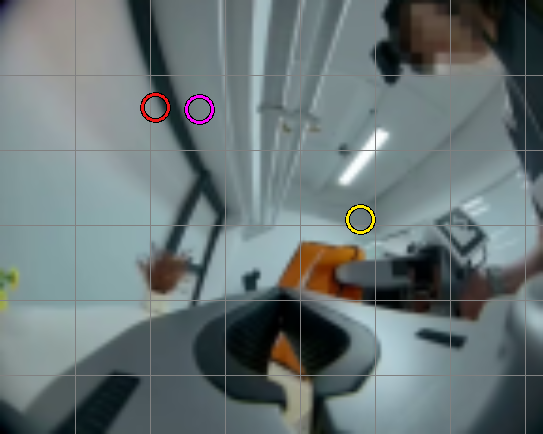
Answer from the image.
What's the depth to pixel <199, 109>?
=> 2.6 ft
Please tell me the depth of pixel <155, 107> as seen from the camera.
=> 2.1 ft
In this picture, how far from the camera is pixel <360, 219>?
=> 11.5 ft
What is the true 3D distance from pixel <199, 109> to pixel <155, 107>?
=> 0.9 ft
